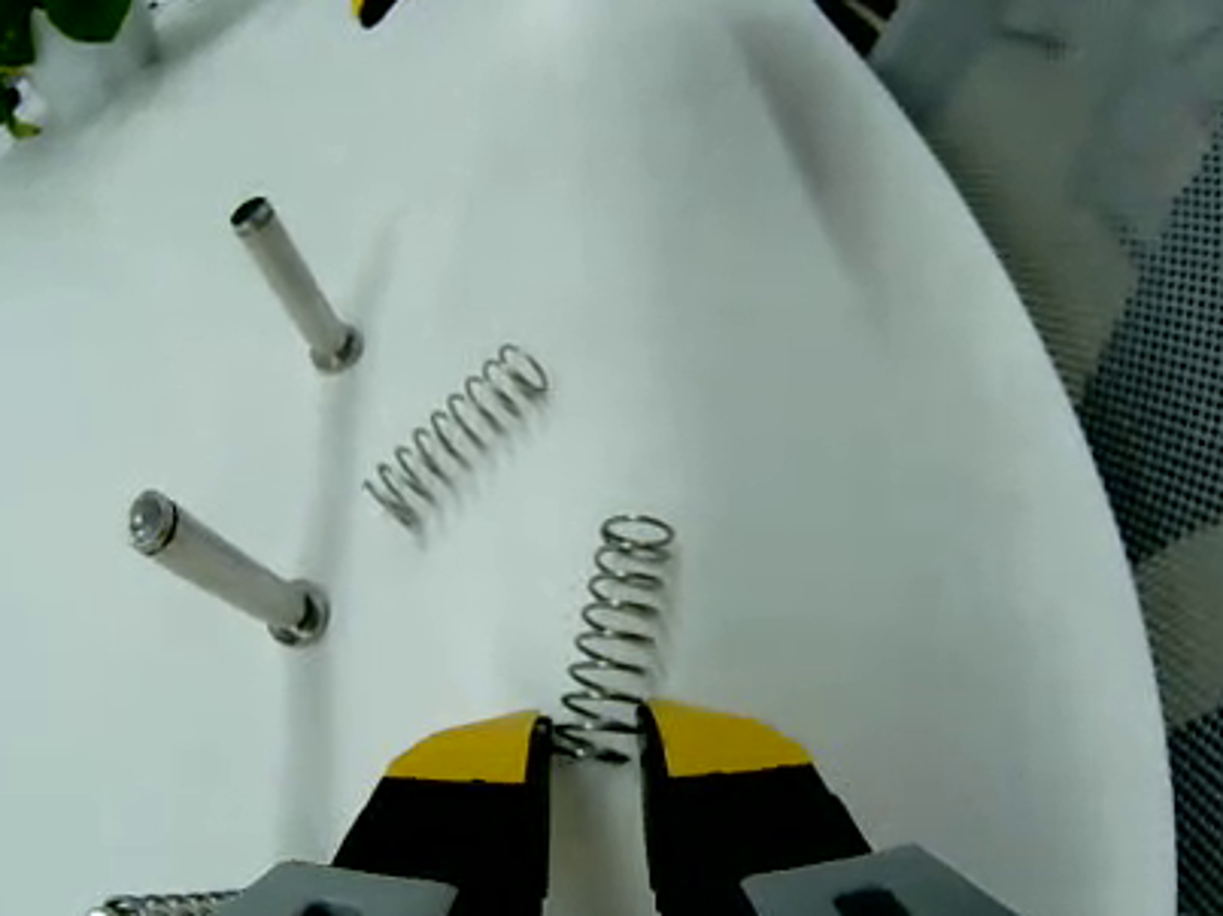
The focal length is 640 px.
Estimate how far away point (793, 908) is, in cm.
5.3
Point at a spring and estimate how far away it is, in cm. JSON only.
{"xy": [614, 644], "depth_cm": 13.3}
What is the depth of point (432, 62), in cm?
29.7
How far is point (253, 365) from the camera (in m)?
0.194
